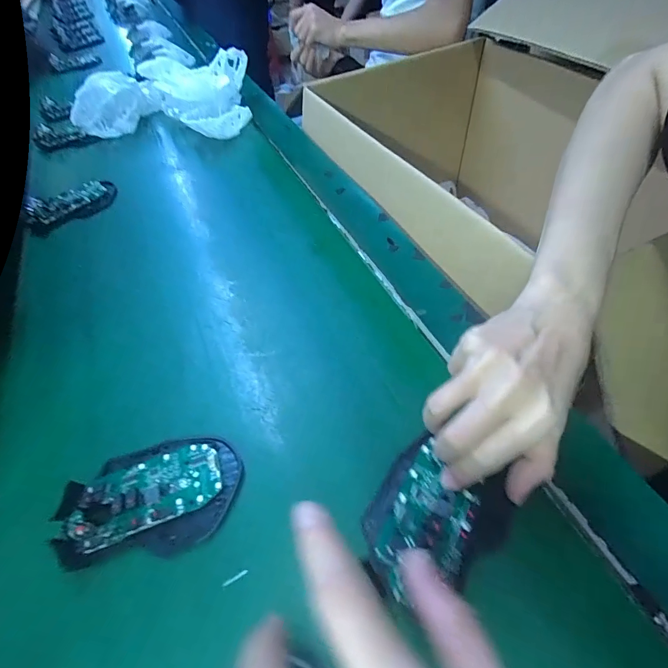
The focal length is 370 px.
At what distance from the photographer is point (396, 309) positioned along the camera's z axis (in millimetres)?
349

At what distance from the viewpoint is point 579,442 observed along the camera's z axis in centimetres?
24.8

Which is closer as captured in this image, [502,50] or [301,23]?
[502,50]

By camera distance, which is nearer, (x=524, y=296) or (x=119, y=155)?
(x=524, y=296)

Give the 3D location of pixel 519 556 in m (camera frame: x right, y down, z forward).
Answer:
(0.109, 0.130, 0.216)

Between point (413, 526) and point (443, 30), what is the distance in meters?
0.946

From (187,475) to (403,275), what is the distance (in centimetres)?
25.4

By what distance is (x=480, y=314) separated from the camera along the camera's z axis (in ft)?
1.083

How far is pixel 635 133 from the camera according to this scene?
0.793 feet

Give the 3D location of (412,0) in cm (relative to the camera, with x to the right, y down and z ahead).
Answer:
(16.9, -71.7, 79.4)

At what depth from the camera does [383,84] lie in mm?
628

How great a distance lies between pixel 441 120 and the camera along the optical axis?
0.682m

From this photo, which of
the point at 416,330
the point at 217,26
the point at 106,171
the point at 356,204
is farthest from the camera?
the point at 217,26

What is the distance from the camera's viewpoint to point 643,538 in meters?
0.221

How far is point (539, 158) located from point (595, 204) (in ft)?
1.801

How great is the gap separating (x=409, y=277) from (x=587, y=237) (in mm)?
150

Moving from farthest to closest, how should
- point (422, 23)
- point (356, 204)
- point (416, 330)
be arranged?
point (422, 23)
point (356, 204)
point (416, 330)

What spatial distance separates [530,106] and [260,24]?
905 mm

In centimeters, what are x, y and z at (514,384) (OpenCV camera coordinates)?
(9.6, 2.7, 19.7)

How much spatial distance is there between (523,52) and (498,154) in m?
0.168

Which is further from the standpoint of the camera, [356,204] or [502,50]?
[502,50]

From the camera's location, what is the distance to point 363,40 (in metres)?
0.779

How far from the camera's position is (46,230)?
445 mm
